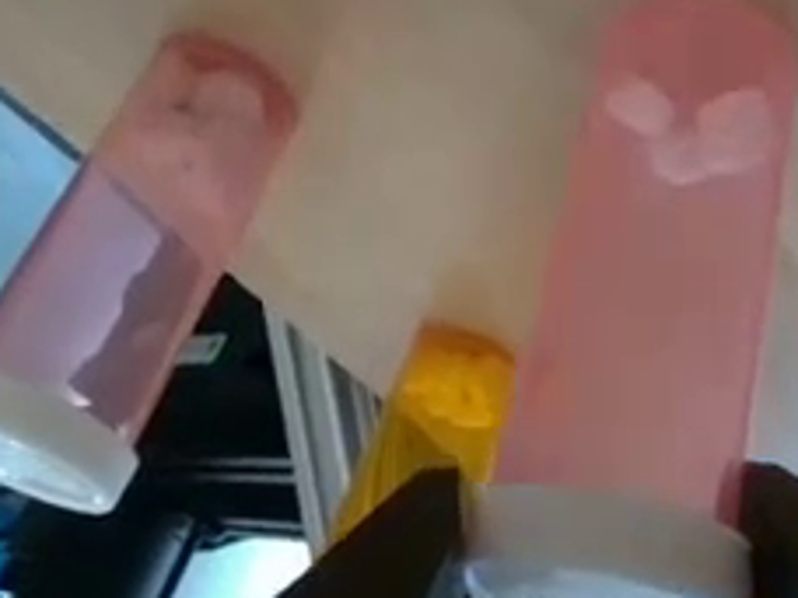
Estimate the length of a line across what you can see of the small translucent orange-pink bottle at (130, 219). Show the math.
Physical span ~ 6.3 cm
Endpoints: (0, 481), (219, 43)
Span in the image = sqrt((219 - 0)**2 + (481 - 43)**2) = 490 px
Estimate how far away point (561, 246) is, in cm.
11.3
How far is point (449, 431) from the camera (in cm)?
20.2
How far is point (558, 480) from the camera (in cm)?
9.6
